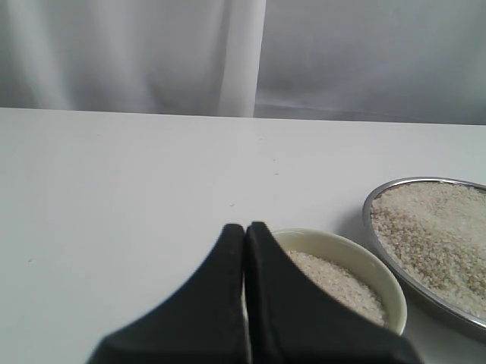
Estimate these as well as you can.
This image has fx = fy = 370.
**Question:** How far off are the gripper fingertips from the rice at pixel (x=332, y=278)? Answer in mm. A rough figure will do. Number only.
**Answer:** 224

